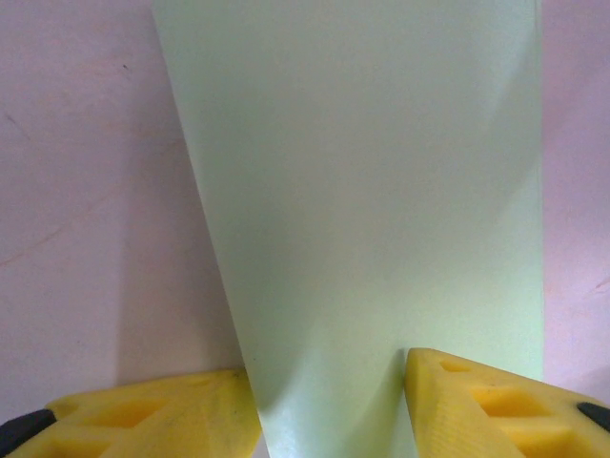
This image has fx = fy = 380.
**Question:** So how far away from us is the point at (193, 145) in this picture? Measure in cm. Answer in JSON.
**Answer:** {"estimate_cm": 6.5}

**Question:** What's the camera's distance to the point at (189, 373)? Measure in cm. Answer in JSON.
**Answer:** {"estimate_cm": 7.7}

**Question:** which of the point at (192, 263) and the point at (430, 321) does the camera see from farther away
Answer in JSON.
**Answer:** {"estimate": "point at (430, 321)"}

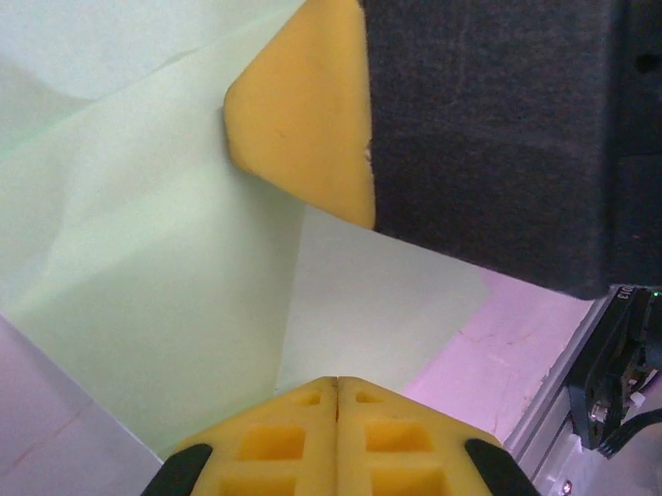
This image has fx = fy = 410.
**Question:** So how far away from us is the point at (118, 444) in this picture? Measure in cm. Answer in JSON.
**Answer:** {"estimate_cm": 7.9}

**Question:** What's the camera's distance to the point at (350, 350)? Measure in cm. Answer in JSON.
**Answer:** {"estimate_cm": 11.7}

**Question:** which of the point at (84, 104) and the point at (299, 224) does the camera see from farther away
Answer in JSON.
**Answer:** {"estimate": "point at (299, 224)"}

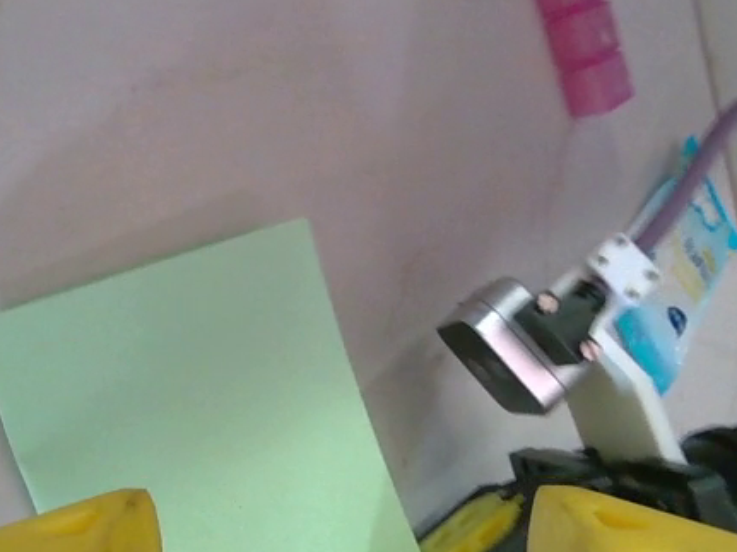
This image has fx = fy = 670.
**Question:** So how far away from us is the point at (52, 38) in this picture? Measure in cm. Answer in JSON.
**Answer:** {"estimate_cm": 17.6}

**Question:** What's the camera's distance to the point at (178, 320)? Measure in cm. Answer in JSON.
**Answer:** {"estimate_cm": 19.7}

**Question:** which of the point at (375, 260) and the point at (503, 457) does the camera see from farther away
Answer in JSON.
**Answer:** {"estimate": "point at (503, 457)"}

